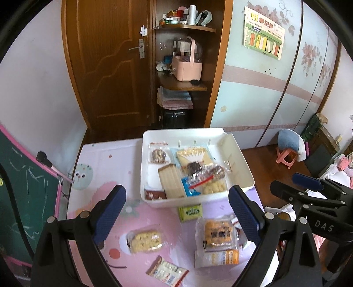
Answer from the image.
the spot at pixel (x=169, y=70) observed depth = 97.9 cm
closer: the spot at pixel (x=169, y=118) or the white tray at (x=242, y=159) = The white tray at (x=242, y=159)
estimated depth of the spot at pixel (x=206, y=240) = 27.1 cm
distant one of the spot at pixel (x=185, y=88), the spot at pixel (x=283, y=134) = The spot at pixel (x=283, y=134)
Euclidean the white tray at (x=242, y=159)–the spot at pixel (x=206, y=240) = 26.3 cm
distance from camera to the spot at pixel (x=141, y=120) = 152.7 cm
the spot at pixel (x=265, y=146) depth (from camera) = 151.4 cm
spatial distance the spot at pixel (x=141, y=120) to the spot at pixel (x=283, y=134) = 169.9 cm
